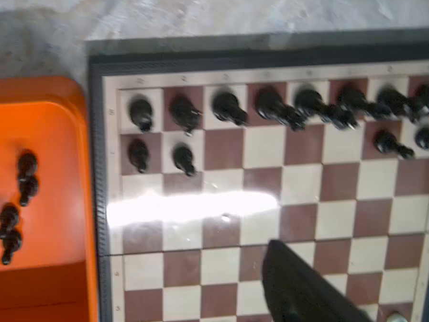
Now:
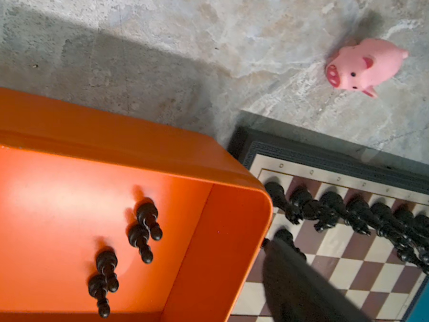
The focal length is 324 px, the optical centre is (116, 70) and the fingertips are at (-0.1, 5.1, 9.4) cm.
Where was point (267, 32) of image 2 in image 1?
out of view
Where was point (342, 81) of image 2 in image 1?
out of view
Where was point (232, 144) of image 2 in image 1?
[88, 76]
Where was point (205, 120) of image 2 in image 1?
[51, 61]
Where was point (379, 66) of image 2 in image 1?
out of view
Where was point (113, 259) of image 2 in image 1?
[13, 215]
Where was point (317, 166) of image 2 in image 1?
[187, 70]
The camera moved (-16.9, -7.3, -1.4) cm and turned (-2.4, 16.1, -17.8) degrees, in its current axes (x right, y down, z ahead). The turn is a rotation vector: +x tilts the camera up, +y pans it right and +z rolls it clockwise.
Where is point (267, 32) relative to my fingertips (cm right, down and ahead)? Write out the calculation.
In image 1: out of view, so can't triangulate
Depth by eye ≈ 22.4 cm
Right of the camera ≈ 10.5 cm
Down from the camera ≈ -2.4 cm
From the fingertips = (right, down, depth) - fingertips = (10.5, -2.4, 22.4) - (-0.1, 5.1, 9.4) = (10.6, -7.5, 13.0) cm
Between the fingers? no
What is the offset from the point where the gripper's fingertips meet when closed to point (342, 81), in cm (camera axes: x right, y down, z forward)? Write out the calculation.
In image 1: out of view, so can't triangulate
Depth by eye ≈ 23.3 cm
Right of the camera = (x - centre x) * depth / focal length = (342 - 116) * 23.3 / 324 = 16.3 cm
Down from the camera = (y - centre y) * depth / focal length = (81 - 70) * 23.3 / 324 = 0.8 cm
From the fingertips = (right, down, depth) - fingertips = (16.3, 0.8, 23.3) - (-0.1, 5.1, 9.4) = (16.4, -4.3, 13.9) cm
Between the fingers? no
